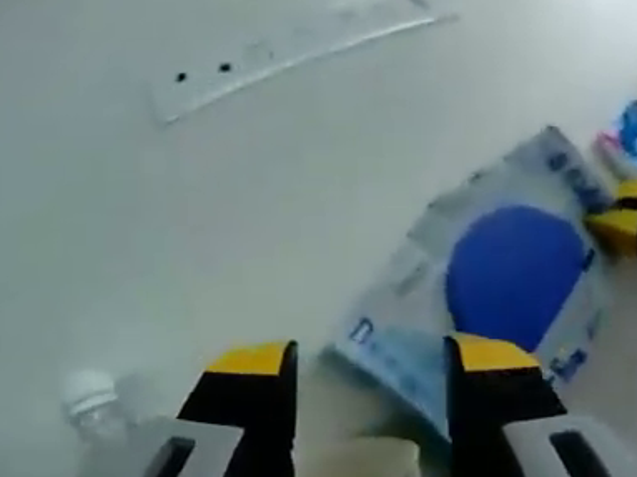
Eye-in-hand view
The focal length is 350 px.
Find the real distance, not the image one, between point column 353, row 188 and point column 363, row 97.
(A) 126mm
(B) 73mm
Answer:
(B) 73mm
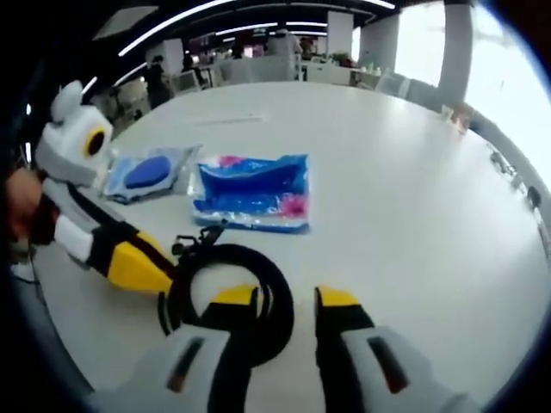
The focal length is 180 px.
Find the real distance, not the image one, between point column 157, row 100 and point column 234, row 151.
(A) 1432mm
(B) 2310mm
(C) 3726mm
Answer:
(C) 3726mm
